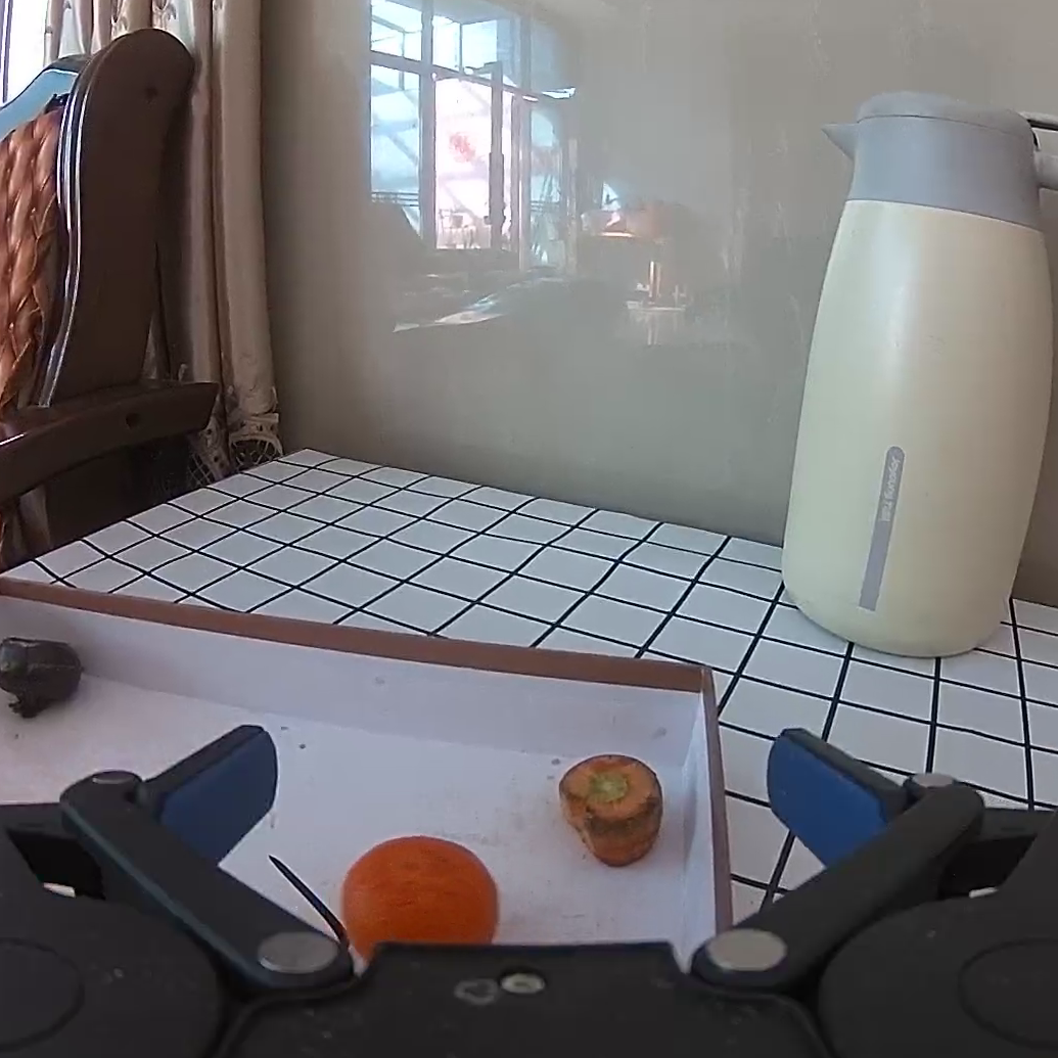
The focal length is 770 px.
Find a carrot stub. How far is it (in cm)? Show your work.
Pixel: (612, 809)
Endpoints: (572, 827), (662, 790)
Span in pixels = √((662 - 572)² + (827 - 790)²) = 97 px
Physical span ≈ 3.1 cm
Depth = focal length · physical span / span in pixels = 770 · 3.1 / 97 = 24.6 cm
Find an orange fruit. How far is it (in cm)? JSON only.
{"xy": [421, 893], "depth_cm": 18.1}
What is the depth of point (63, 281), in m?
0.53
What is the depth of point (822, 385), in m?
0.35
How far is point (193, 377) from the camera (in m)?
0.65
